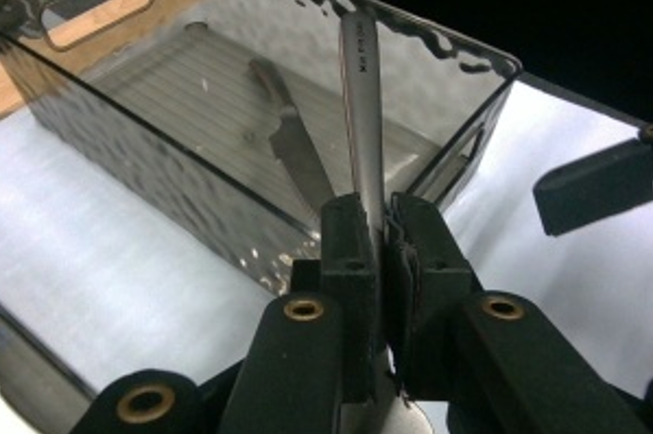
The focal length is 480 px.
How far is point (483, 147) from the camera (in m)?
0.268
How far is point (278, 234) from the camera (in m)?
0.190
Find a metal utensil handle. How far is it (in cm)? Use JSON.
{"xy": [357, 25], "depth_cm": 14.4}
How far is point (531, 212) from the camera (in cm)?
28.0
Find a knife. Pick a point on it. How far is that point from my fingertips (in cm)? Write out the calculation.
Where the fingertips would meet: pixel (370, 250), depth ~ 11.4 cm
Knife: pixel (293, 145), depth ~ 30.6 cm
Forward = object depth - fingertip depth = 30.6 - 11.4 = 19.2 cm
Right of the fingertips ~ -3.3 cm
Down from the fingertips ~ -5.5 cm
Straight-line distance = sqrt(forward**2 + right**2 + down**2) = sqrt(19.2**2 + (-3.3)**2 + (-5.5)**2) = 20.2 cm
